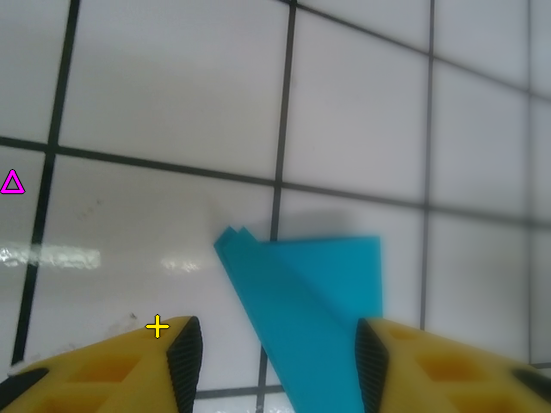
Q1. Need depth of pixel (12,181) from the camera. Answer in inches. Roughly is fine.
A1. The camera is 5 inches from pixel (12,181).

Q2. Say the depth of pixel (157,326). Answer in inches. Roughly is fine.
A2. 3 inches.

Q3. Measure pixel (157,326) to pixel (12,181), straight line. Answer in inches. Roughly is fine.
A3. They're about 4 inches apart.

